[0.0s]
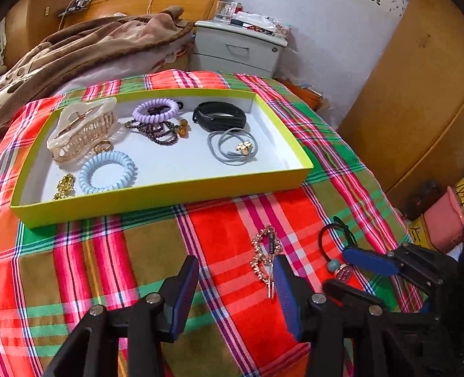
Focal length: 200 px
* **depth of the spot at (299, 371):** 9.0 centimetres.
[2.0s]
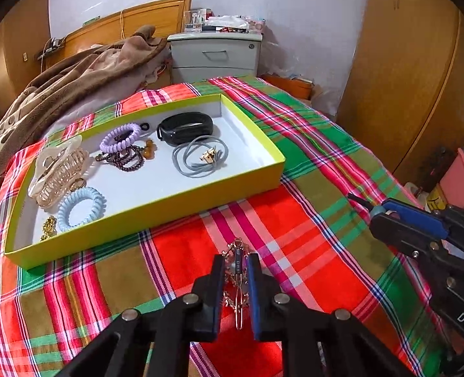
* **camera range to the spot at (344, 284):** 12.3 centimetres.
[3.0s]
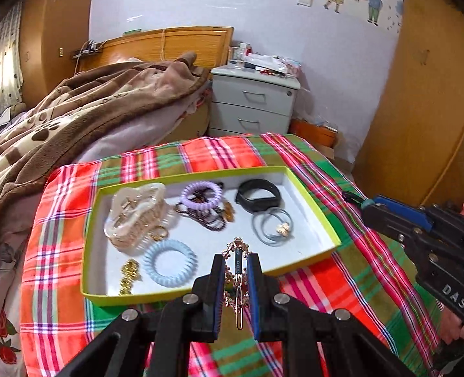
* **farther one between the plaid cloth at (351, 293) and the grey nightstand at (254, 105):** The grey nightstand.
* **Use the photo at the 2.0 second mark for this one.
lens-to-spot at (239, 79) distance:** 38.3 centimetres.
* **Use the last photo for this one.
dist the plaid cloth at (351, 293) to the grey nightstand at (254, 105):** 85.2 centimetres.
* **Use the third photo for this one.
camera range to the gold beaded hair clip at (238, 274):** 11.6 centimetres.
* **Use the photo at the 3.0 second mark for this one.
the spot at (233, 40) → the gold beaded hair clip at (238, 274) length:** 141.7 centimetres.
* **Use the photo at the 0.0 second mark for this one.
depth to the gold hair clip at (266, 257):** 14.9 centimetres.
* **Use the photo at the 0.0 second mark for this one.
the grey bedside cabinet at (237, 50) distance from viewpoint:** 72.2 centimetres.
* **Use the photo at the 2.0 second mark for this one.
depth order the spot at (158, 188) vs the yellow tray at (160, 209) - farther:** The spot at (158, 188).
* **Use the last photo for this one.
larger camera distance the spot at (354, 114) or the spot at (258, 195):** The spot at (354, 114).
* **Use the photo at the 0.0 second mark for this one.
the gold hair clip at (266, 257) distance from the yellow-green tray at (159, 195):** 9.5 centimetres.
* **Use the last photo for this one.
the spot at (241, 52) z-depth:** 79.0 centimetres.
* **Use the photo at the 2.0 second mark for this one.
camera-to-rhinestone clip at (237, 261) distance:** 12.7 centimetres.
